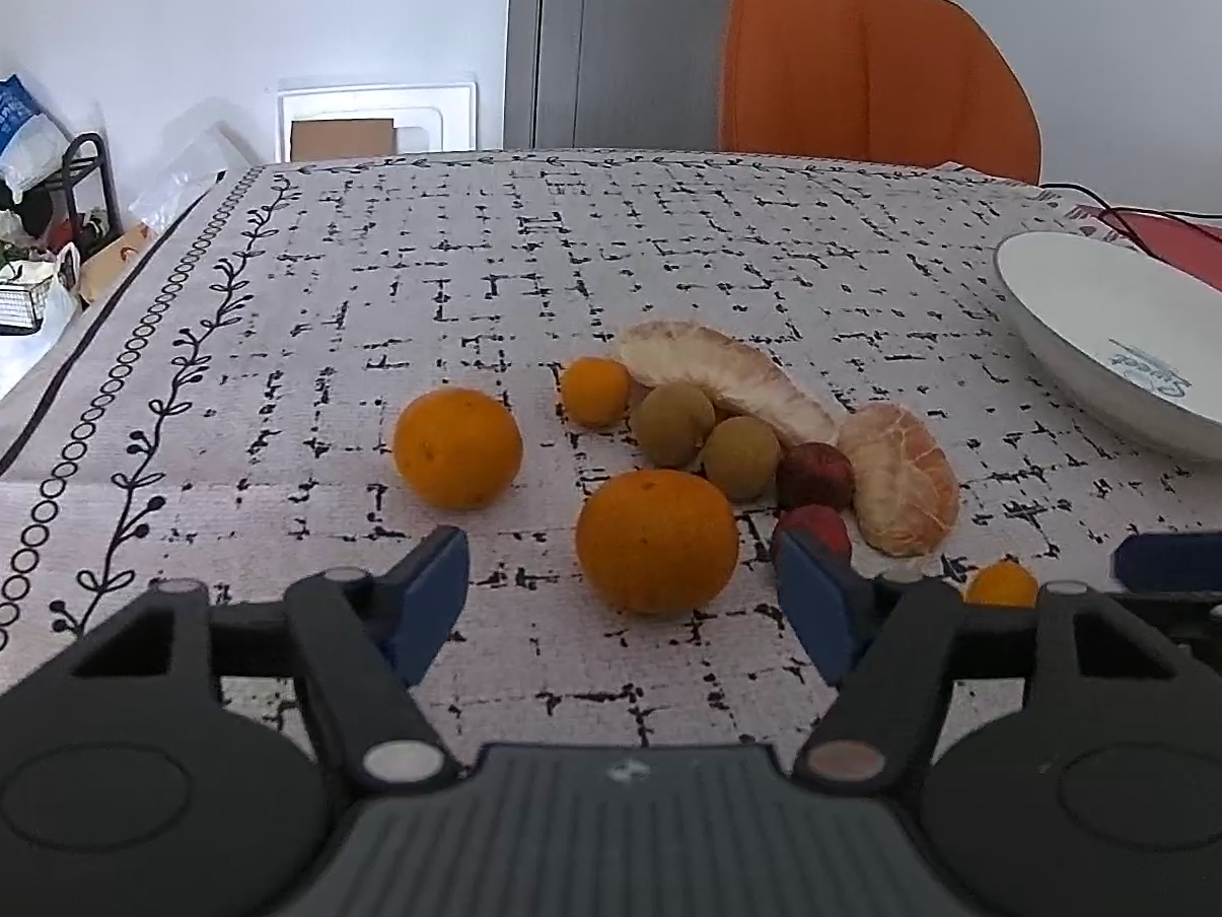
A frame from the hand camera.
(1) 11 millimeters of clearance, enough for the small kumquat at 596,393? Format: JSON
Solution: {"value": false}
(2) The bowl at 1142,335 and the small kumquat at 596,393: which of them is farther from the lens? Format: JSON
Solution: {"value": "bowl"}
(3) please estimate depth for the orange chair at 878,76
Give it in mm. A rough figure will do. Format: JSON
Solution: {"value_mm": 854}
